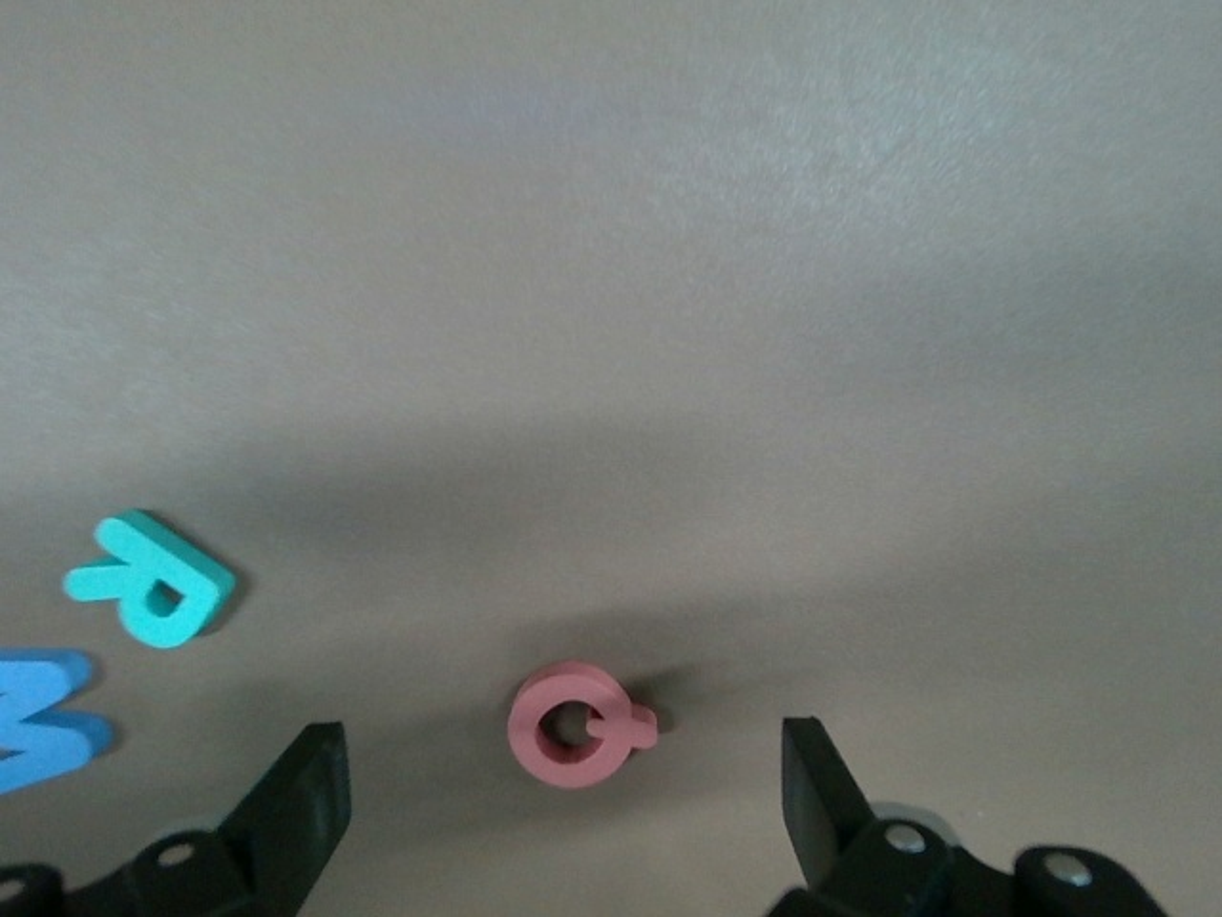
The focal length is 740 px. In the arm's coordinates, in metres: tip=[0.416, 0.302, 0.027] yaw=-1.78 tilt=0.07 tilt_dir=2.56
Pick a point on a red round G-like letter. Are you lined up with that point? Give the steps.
Red round G-like letter: pixel (579, 723)
Spot straight below the gripper: (574, 674)
Offset right in the image ≈ 0.001 m
Offset up in the image ≈ -0.017 m
Image right, in the arm's axes = (cos(yaw), sin(yaw)) = (cos(-1.78), sin(-1.78)) = (-0.208, -0.978)
Image up, in the arm's axes = (-sin(yaw), cos(yaw)) = (0.978, -0.208)
Move = offset right * image right + offset up * image up = 0.001 * (-0.208, -0.978) + (-0.017) * (0.978, -0.208) = (-0.017, 0.003) m
Target = tip + move = (0.416, 0.302) + (-0.017, 0.003) = (0.399, 0.305) m
Length of the move = sqrt((-0.017)^2 + 0.003^2) = 0.017 m
Lined up (within 0.02 m)? 0.017 < 0.02, so yes
